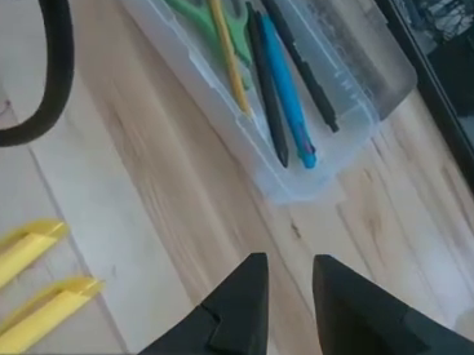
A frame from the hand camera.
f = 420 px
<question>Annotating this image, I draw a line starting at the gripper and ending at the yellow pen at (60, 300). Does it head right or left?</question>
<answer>Left.</answer>
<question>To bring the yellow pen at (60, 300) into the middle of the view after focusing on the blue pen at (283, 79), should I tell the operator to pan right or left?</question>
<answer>Left.</answer>
